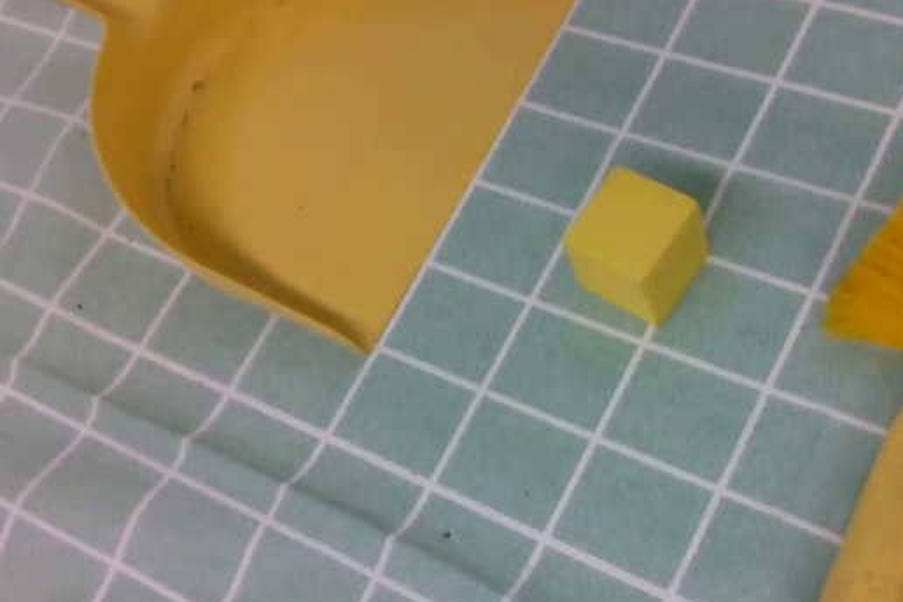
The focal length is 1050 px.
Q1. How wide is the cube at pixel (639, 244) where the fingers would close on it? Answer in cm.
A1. around 5 centimeters

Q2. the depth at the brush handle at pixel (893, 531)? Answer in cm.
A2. around 32 centimeters

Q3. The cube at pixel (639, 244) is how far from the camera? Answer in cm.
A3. around 35 centimeters

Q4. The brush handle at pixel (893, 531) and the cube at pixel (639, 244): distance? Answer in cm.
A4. around 12 centimeters

